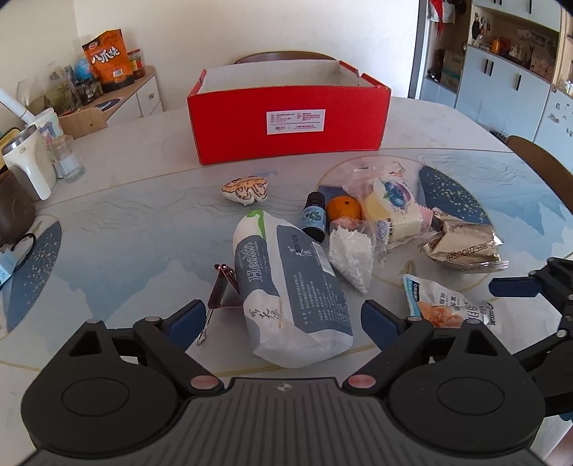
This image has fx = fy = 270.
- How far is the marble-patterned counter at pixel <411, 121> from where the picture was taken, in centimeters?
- 49.8 cm
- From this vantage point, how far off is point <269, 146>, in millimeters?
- 368 mm
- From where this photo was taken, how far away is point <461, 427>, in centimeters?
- 3.7 cm
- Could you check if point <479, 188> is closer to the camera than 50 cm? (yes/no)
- yes
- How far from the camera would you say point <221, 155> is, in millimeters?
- 367 mm
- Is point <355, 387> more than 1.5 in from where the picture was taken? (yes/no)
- yes
